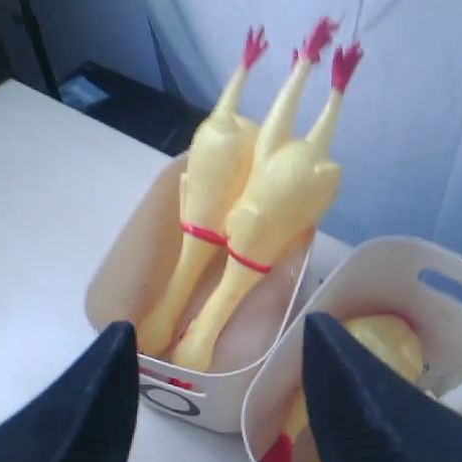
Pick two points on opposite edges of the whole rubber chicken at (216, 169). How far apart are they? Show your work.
Real span ≈ 35.7 cm
Edges: (162, 352), (257, 32)
Span in the image = √((257 − 162)² + (352 − 32)²) = 334 px
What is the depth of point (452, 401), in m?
0.406
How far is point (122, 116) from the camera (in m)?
1.191
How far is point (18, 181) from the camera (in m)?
0.773
